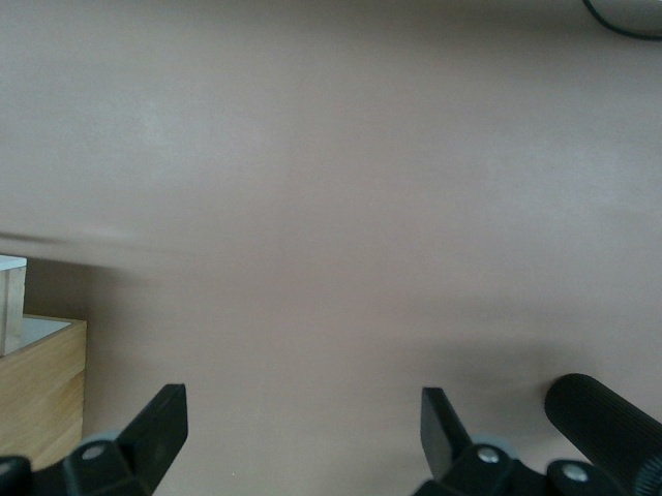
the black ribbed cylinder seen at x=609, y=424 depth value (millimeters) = 484
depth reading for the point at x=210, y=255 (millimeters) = 566
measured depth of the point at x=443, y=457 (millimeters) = 119
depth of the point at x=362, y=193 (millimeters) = 555
